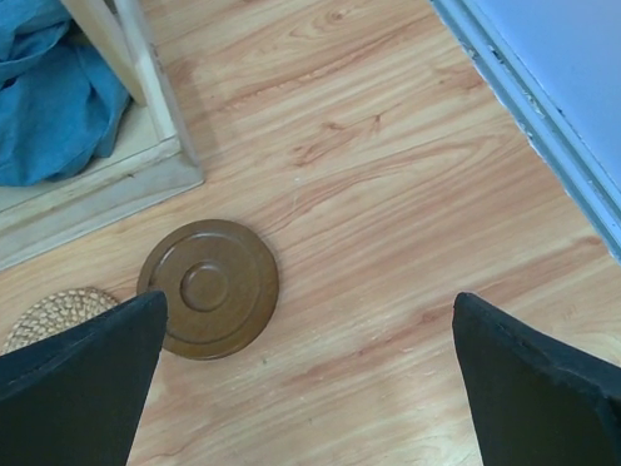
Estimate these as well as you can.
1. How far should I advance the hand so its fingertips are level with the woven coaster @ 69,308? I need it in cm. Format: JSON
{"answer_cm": 12.3}
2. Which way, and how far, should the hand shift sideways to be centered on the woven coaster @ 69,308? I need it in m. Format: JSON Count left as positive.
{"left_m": 0.196}
